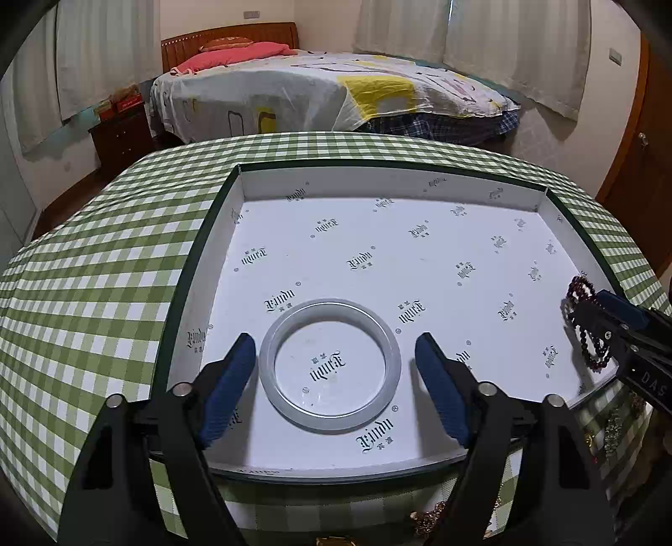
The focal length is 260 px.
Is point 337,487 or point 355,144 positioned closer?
point 337,487

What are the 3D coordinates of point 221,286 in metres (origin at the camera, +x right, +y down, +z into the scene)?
(-0.073, 0.010, 0.153)

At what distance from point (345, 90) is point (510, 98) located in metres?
1.41

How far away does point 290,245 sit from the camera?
0.588 feet

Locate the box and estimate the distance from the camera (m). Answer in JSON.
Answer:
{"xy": [545, 197], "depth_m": 0.215}

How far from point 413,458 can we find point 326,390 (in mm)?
55

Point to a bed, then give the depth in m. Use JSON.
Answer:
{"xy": [318, 92], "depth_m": 0.386}

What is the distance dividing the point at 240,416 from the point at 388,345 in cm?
8.3

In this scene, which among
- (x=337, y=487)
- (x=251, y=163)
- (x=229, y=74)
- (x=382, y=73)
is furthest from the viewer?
(x=229, y=74)

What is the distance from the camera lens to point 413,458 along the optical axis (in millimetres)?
93

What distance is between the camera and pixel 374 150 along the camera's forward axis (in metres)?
0.34

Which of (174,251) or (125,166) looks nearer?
(174,251)

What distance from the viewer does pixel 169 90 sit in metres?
1.00

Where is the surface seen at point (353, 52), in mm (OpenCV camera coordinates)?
(135, -1783, 1553)

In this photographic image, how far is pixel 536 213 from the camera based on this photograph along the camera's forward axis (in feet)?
0.76

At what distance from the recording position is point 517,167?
369mm

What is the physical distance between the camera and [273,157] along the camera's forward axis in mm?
314

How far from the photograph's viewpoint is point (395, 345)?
0.13m

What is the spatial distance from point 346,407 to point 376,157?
0.30m

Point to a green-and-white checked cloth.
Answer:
(83, 269)

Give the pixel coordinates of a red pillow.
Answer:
(235, 57)
